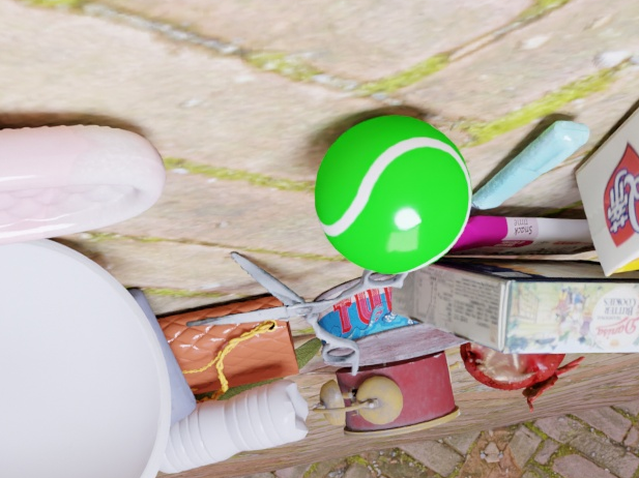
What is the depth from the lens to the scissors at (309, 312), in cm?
60.5
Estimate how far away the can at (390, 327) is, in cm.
70.8
